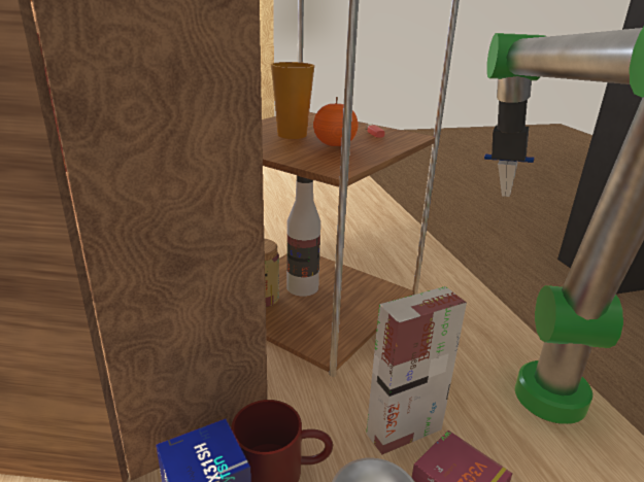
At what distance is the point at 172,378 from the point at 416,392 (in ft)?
0.933

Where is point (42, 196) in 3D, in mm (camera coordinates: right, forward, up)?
(-228, 409, 37)

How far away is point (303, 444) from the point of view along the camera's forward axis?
2.077 ft

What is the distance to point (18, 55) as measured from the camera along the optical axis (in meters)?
0.359

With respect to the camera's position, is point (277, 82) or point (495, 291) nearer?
point (277, 82)

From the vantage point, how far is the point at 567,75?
0.649 m

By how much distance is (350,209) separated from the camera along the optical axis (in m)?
1.312

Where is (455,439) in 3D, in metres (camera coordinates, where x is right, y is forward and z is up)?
(0.165, 0.615, -0.244)

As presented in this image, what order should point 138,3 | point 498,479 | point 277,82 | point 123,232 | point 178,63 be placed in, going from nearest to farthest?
1. point 138,3
2. point 178,63
3. point 123,232
4. point 498,479
5. point 277,82

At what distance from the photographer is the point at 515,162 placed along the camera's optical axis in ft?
3.147

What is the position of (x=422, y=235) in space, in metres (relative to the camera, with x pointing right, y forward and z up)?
(0.179, 0.888, 0.010)

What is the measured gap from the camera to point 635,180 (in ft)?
1.652

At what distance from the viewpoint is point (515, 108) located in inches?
34.90

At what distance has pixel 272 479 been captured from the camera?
1.793 ft

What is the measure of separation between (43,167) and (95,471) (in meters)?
0.357

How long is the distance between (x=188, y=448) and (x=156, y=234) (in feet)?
0.687

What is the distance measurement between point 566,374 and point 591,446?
0.094 metres

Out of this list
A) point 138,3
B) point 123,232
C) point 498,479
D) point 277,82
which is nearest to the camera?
point 138,3

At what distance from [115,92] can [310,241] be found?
1.653 ft

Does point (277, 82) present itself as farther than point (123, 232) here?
Yes

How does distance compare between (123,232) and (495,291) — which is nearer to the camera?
(123,232)

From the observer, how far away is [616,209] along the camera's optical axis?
0.530 metres

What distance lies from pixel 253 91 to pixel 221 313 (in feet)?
0.792
